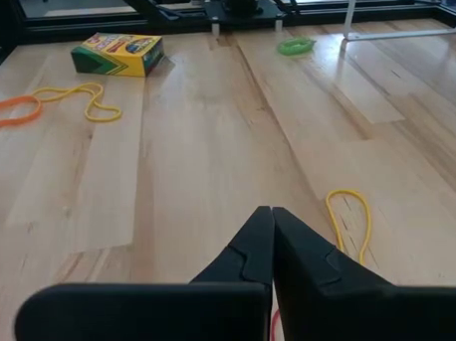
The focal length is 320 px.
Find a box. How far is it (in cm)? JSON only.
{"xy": [112, 54], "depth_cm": 40.0}
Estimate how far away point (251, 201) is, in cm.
24.9
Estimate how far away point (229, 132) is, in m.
0.319
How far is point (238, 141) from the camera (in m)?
0.308
